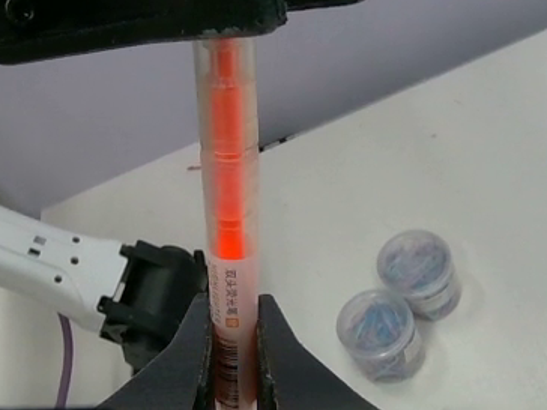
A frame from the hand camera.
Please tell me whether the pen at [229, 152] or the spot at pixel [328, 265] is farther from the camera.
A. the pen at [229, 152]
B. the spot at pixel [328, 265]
B. the spot at pixel [328, 265]
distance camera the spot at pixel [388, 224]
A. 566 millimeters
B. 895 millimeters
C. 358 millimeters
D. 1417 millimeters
A. 566 millimeters
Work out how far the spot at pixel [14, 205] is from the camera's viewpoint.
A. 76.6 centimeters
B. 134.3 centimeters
A. 76.6 centimeters
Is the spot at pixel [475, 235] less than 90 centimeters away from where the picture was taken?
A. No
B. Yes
B. Yes
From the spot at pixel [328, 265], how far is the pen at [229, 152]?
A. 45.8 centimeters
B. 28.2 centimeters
A. 45.8 centimeters
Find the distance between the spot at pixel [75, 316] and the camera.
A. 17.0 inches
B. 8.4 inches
A. 17.0 inches
